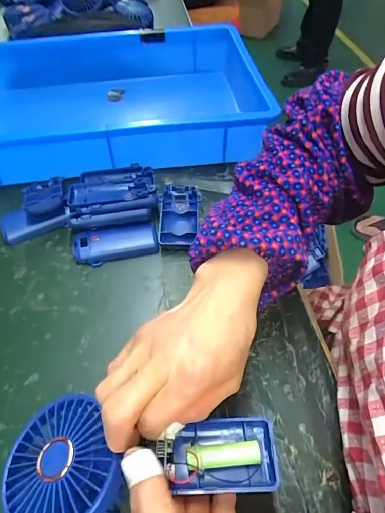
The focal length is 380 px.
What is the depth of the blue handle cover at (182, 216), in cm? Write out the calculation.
Endpoints: (180, 185), (177, 247)
True span ≈ 7.6 cm
Apparent span = sqrt((180 - 177)^2 + (247 - 185)^2) = 62 px
Distance from the camera = focal length * true span / apparent span = 380 * 7.6 / 62 = 46.6 cm
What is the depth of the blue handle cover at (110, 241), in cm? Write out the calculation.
Endpoints: (72, 251), (157, 238)
True span ≈ 9.9 cm
Apparent span = sqrt((157 - 72)^2 + (251 - 238)^2) = 86 px
Distance from the camera = focal length * true span / apparent span = 380 * 9.9 / 86 = 43.7 cm
